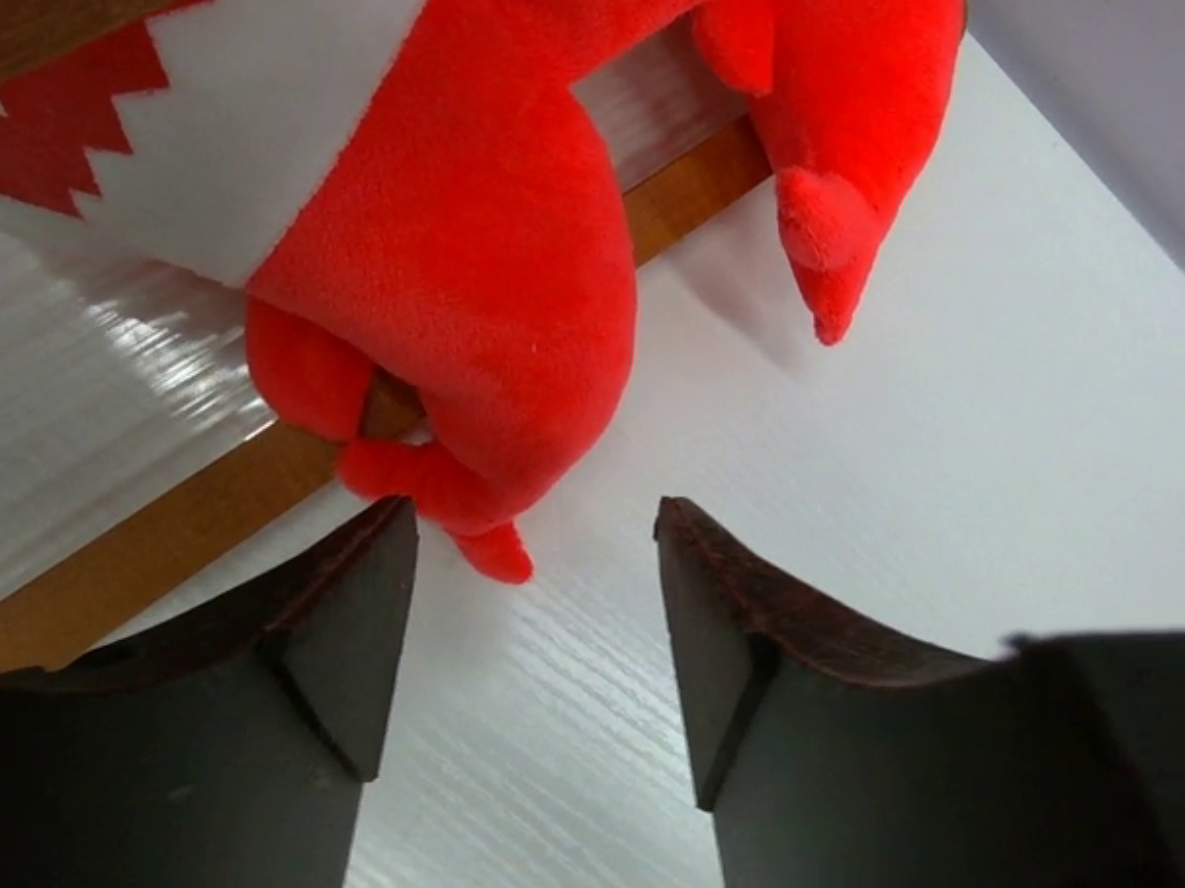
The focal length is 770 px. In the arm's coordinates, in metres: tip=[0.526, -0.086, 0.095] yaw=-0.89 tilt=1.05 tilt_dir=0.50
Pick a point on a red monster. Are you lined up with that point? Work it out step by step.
Red monster: pixel (349, 135)
Going straight down, the gripper lands at: (486, 516)
Offset right in the picture ≈ -0.037 m
Offset up in the picture ≈ 0.064 m
Picture right, in the arm's axes = (cos(yaw), sin(yaw)) = (cos(-0.89), sin(-0.89)) = (0.629, -0.777)
Picture up, in the arm's axes = (-sin(yaw), cos(yaw)) = (0.777, 0.629)
Move = offset right · picture right + offset up · picture up = -0.037 · (0.629, -0.777) + 0.064 · (0.777, 0.629) = (0.026, 0.069) m
Goal = tip + move = (0.526, -0.086) + (0.026, 0.069) = (0.552, -0.017) m
Length of the move = √(0.026² + 0.069²) = 0.074 m
Lined up (within 0.02 m)? 0.074 ≥ 0.02, so no
